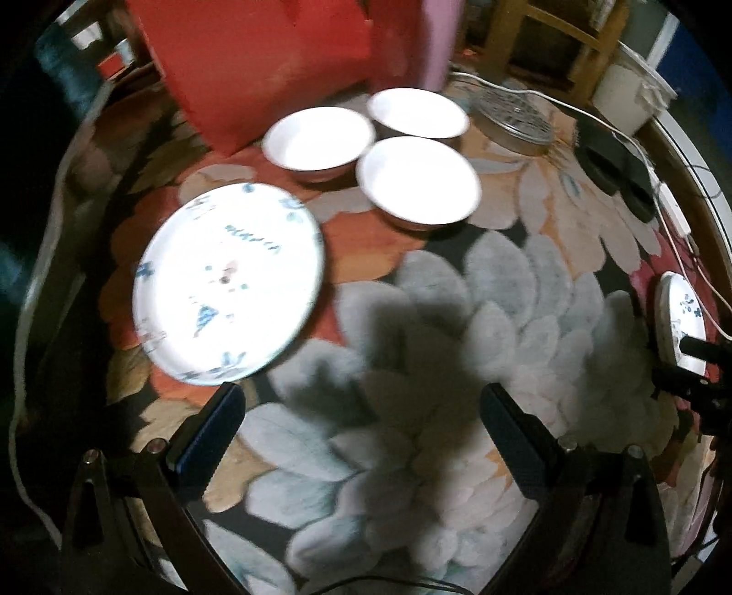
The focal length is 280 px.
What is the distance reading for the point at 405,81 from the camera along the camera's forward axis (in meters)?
0.296

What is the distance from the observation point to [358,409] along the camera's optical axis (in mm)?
217

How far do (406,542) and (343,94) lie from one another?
55.6cm

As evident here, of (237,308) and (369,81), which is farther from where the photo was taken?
(369,81)

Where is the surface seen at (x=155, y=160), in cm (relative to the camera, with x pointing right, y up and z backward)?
(-32.8, 22.5, -30.4)

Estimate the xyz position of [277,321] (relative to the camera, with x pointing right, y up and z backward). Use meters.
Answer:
(-0.074, -0.014, -0.227)

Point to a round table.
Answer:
(704, 214)

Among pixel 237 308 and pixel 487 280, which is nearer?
pixel 237 308

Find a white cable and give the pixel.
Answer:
(658, 207)

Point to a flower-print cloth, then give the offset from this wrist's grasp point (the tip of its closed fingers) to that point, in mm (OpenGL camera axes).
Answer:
(412, 411), offset (39, -53, -87)

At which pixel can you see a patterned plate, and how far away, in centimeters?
(228, 283), 23.7 centimeters

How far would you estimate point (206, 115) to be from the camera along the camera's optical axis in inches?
8.95

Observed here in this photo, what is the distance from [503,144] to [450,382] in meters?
0.329

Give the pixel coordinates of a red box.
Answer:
(256, 59)

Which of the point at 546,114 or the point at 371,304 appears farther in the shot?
the point at 546,114

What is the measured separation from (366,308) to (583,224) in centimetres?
31.6

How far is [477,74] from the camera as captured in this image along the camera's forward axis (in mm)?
381

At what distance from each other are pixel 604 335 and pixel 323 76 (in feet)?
1.528

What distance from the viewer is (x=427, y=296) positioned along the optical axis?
0.813 ft

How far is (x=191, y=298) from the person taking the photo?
231 millimetres

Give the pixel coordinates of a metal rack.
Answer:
(513,121)

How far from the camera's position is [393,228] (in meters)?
0.269

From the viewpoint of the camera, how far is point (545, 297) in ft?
0.824
